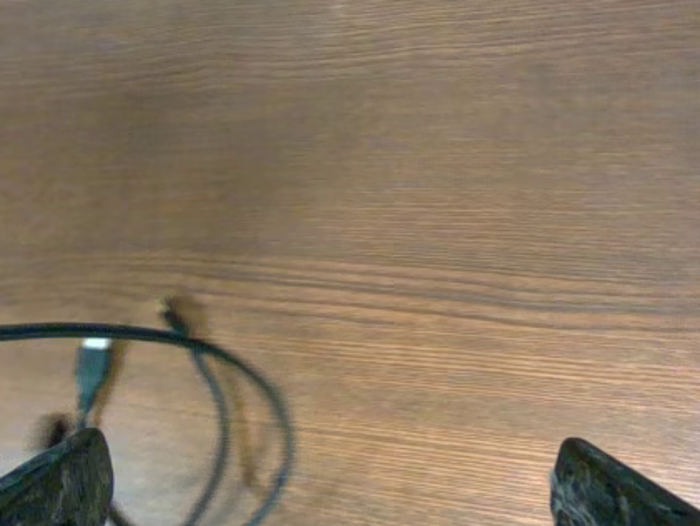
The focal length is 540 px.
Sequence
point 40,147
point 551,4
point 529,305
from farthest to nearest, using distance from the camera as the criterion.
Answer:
point 40,147 > point 551,4 > point 529,305

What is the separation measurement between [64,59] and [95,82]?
0.151 feet

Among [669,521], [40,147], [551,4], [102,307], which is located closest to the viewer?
[669,521]

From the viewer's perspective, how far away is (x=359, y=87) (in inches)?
14.76

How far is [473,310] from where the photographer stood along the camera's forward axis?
32.0 centimetres

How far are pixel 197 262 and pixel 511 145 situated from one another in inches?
8.71

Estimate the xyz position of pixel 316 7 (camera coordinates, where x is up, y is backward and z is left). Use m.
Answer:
(0.189, -0.401, 0.025)

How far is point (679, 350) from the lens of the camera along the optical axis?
0.950ft

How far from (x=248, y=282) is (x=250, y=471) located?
4.72 inches

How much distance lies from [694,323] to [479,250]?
0.119m

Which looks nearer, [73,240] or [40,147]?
[73,240]

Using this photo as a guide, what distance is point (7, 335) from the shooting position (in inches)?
15.58

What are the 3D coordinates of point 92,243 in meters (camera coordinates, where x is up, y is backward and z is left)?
(0.014, -0.397, 0.192)

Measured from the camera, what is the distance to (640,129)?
1.059 ft

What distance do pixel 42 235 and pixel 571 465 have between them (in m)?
0.427

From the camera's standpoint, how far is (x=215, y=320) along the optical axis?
0.358m

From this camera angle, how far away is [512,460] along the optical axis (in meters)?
0.295

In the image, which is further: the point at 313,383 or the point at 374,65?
the point at 374,65

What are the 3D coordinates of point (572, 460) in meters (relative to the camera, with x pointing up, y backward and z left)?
(-0.032, -0.088, -0.036)

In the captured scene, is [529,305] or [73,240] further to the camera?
[73,240]

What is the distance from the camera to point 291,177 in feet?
1.216

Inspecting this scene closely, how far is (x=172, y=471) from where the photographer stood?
1.114 ft

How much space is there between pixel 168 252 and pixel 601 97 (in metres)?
0.300
